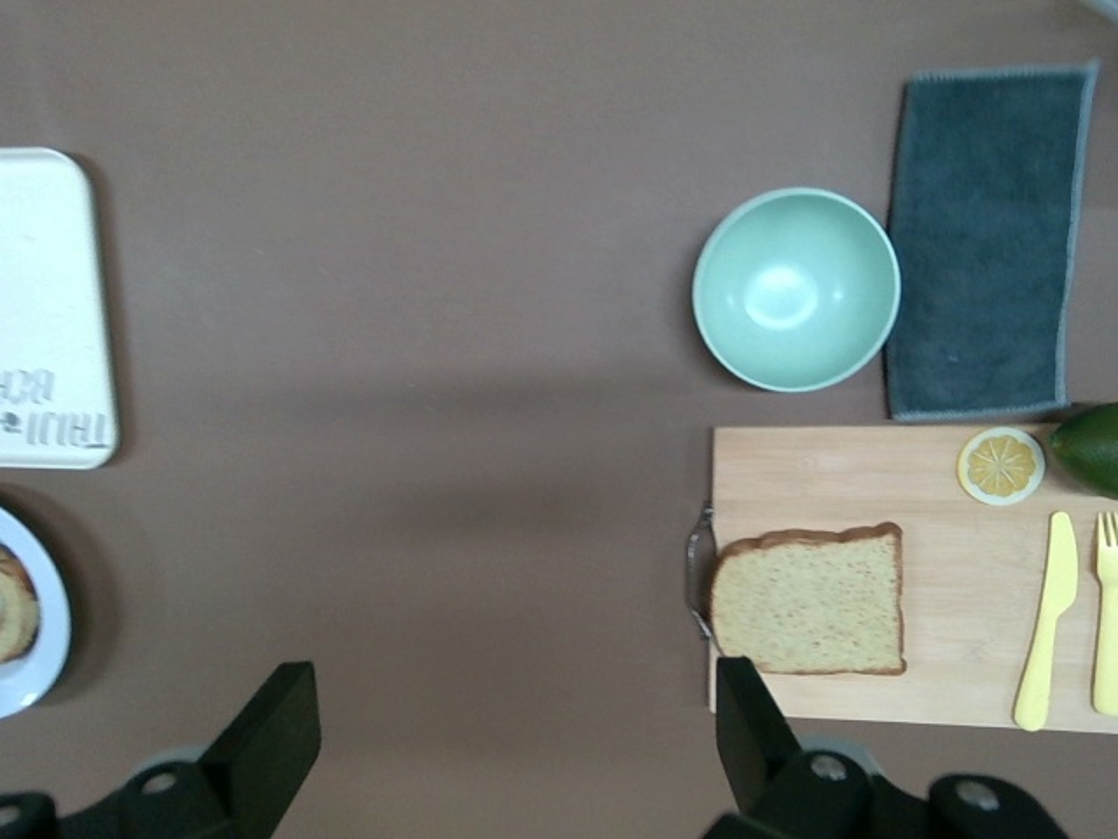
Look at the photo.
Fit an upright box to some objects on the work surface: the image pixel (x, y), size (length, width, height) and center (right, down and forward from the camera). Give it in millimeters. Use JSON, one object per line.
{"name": "mint green bowl", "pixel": [795, 289], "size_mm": [134, 130, 46], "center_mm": [163, -89, 476]}

